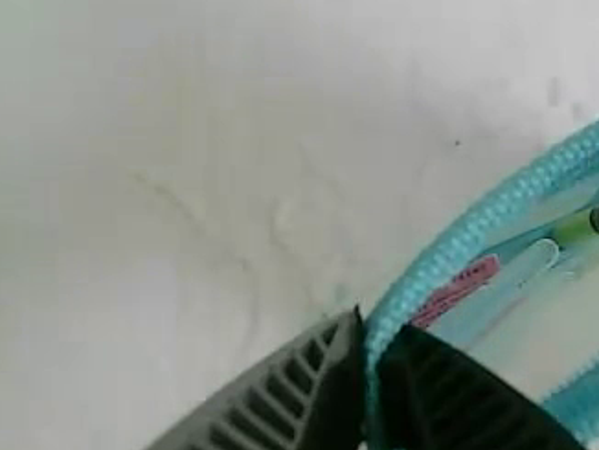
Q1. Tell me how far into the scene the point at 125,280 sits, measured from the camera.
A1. 13.2 in

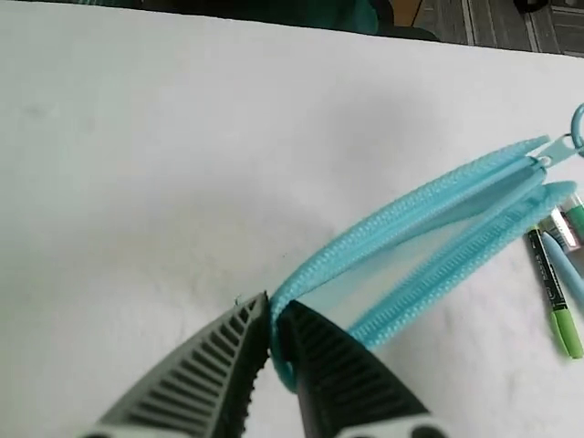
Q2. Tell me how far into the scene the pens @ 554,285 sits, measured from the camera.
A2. 13.7 in

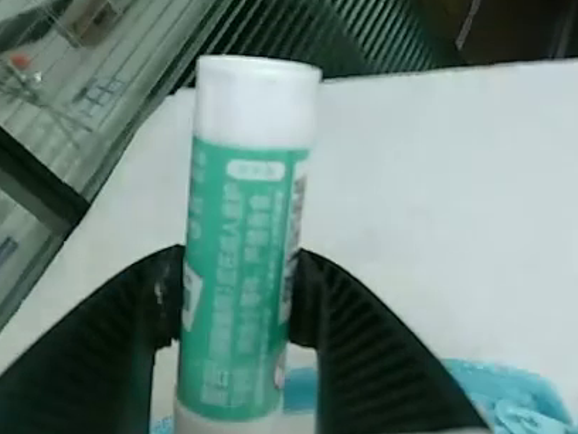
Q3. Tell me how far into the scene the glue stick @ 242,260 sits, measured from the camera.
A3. 4.9 in

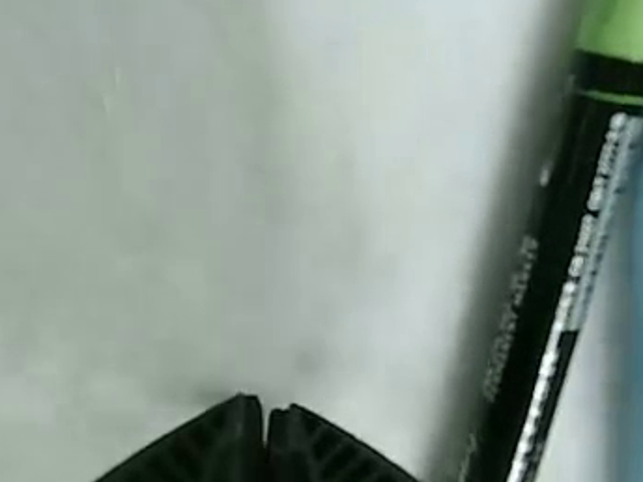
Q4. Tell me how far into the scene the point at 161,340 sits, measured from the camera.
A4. 5.6 in

